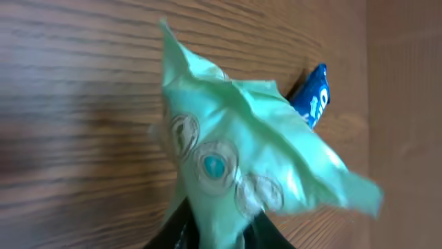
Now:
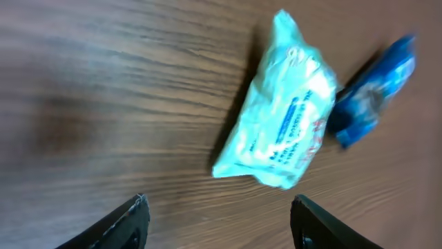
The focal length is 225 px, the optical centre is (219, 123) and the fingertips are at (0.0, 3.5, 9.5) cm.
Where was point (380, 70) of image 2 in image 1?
[301, 100]
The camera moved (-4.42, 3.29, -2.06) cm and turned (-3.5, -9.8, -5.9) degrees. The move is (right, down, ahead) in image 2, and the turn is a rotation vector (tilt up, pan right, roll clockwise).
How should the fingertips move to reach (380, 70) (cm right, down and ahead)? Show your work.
Match in image 1: (301, 100)
Lens distortion: small
Without the rotation = (301, 100) rotated by (3.5, 9.8, 5.9) degrees = (352, 95)
Disparity in x = 352 - 380 = -28 px
Pixels from centre = 352 - 219 = 133 px
Depth = (focal length * move right - pixels from centre * move ahead) / disparity = (225 * (-4.42) - 133 * (-2.06)) / (-28) = (-994.5 - (-273.98)) / (-28) = -720.52 / (-28) = 25.7 cm
Right of the camera ~ 18.7 cm
Down from the camera ~ -6.2 cm
From the fingertips = (right, down, depth) - fingertips = (18.7, -6.2, 25.7) - (0.0, 3.5, 9.5) = (18.7, -9.7, 16.2) cm
Would the fingertips close on that exact spot? no
